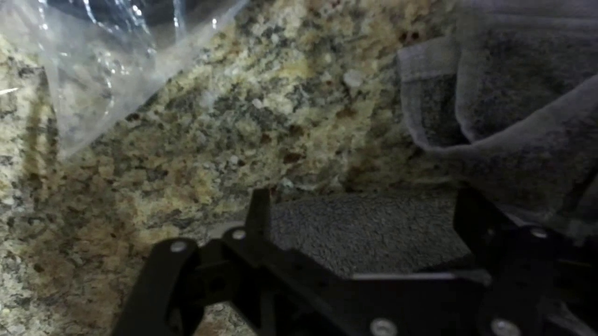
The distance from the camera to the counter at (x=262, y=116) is 183 mm.
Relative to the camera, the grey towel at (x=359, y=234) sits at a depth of 184 mm.
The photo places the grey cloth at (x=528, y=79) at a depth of 159 mm.
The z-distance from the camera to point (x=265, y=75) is 175 mm.
